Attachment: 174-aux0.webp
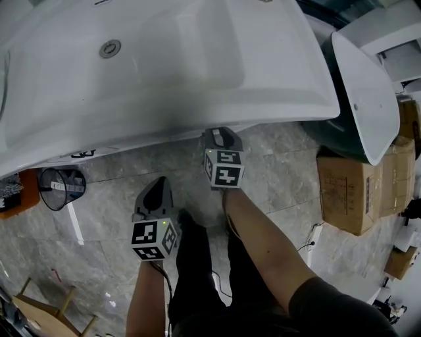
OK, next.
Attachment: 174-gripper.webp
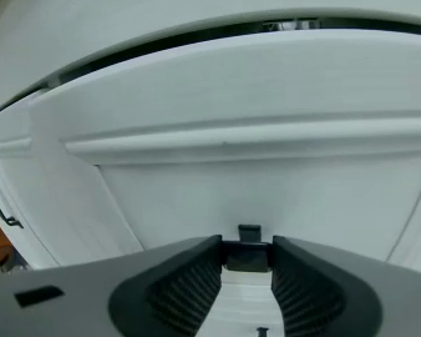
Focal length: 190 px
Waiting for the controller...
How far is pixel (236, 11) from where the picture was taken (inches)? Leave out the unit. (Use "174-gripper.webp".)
2.1
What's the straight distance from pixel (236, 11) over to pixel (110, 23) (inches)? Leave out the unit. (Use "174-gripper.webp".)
2.2
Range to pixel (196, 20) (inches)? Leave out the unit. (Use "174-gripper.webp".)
2.3
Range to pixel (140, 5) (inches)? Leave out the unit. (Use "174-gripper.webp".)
2.3
